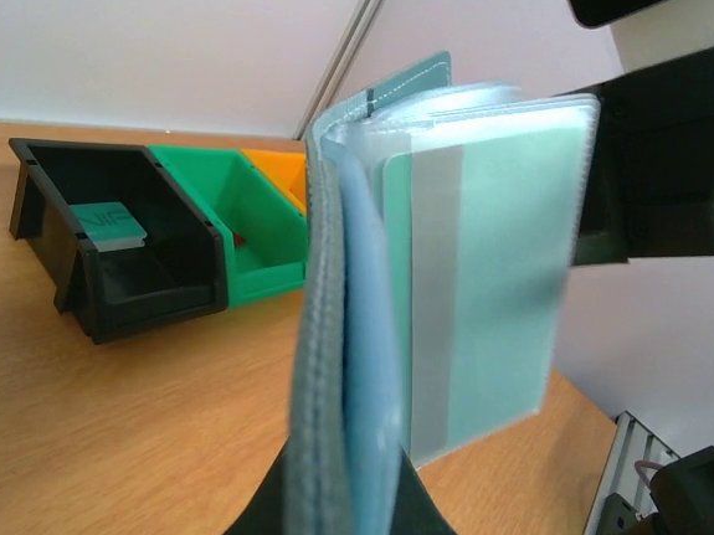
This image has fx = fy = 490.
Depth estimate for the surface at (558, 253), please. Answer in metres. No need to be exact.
0.13

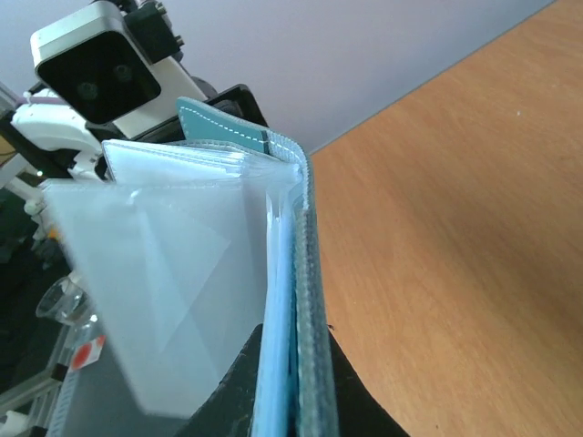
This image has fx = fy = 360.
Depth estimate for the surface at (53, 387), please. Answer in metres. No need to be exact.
0.68

